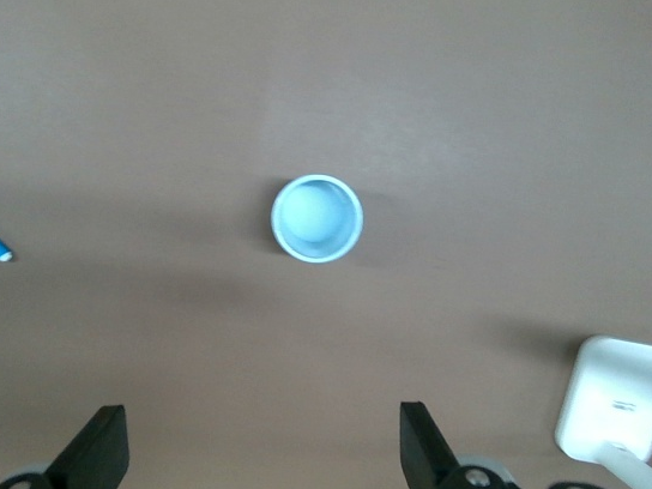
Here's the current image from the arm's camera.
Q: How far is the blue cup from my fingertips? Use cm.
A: 40.4 cm from the fingertips.
